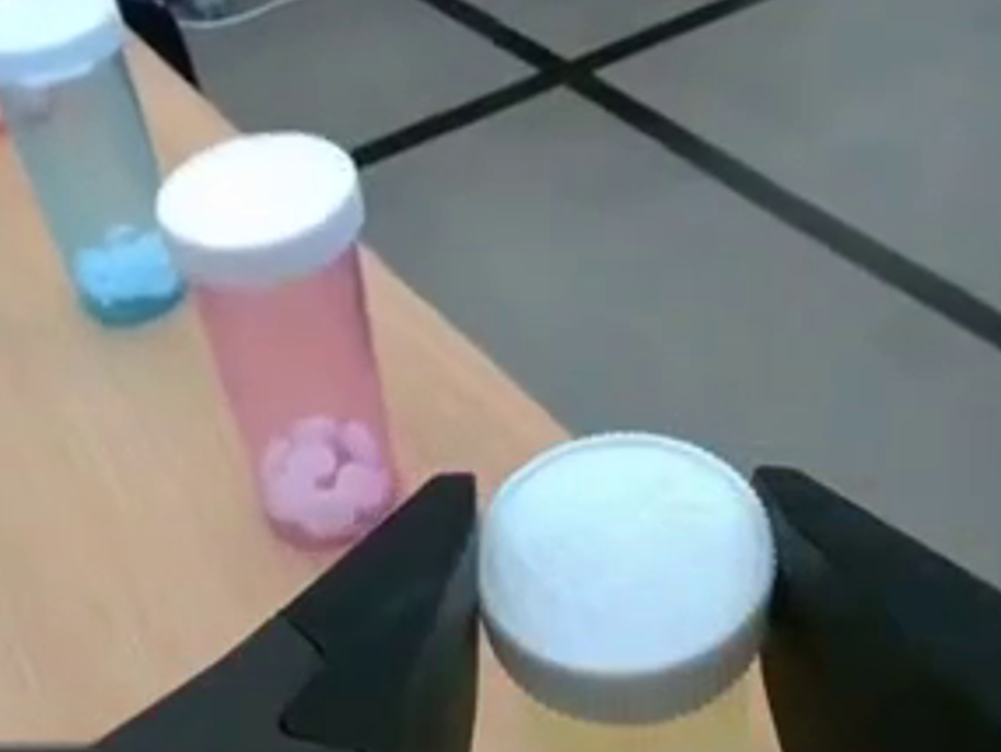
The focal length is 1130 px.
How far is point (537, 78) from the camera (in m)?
2.241
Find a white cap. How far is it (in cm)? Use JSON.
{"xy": [621, 536], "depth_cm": 9.9}
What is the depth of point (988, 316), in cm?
165.2
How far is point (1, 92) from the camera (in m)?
0.187
